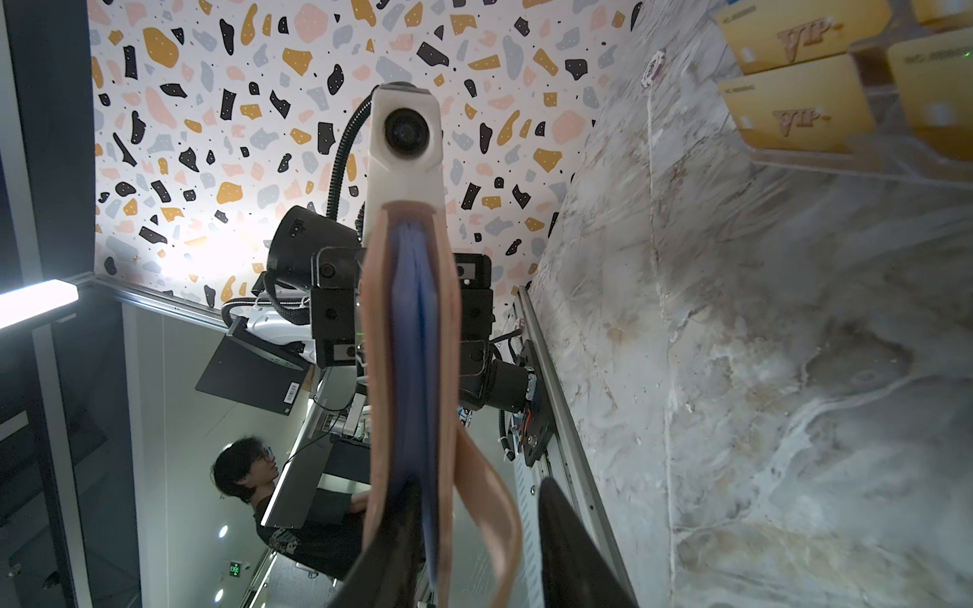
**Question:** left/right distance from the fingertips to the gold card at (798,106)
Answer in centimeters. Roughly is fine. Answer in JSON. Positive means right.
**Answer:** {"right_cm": 16}

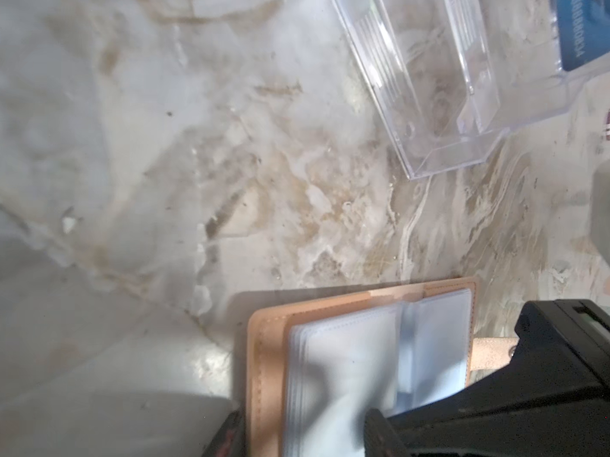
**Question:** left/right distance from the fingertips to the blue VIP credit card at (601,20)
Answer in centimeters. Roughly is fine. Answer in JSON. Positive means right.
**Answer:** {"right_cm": 11}

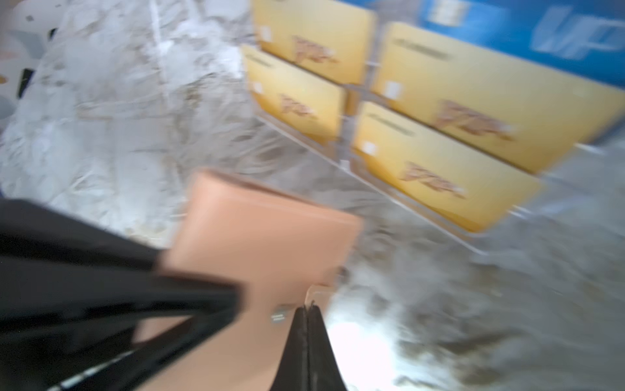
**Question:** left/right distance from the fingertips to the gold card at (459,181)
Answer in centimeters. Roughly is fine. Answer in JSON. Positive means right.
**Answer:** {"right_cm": 8}

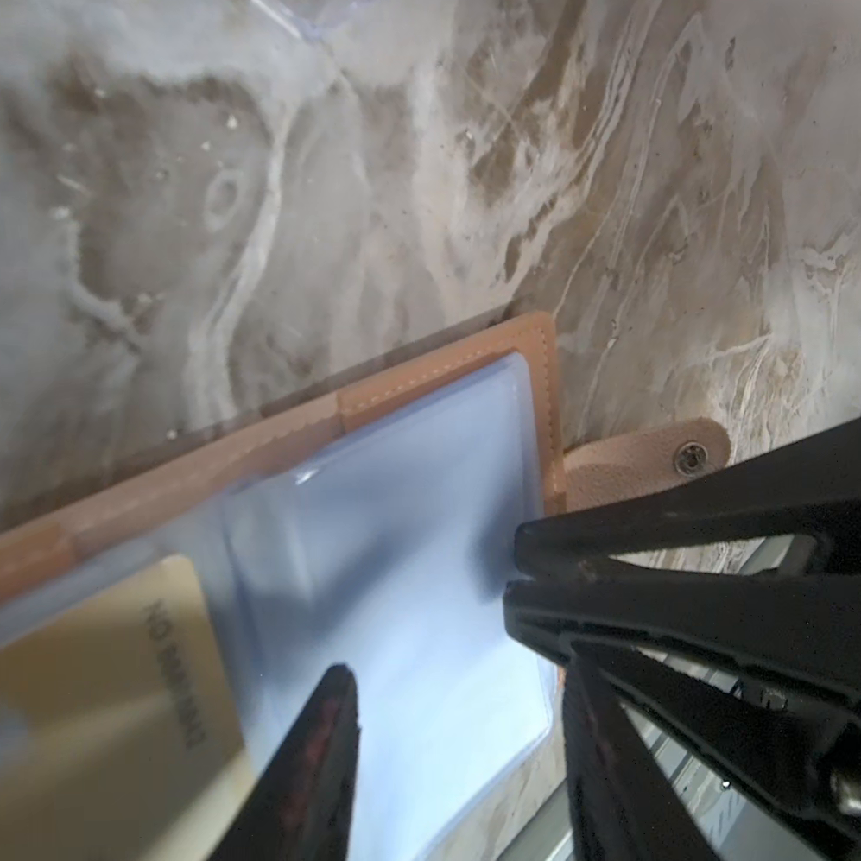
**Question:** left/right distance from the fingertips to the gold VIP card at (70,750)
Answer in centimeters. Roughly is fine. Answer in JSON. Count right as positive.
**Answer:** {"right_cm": -5}

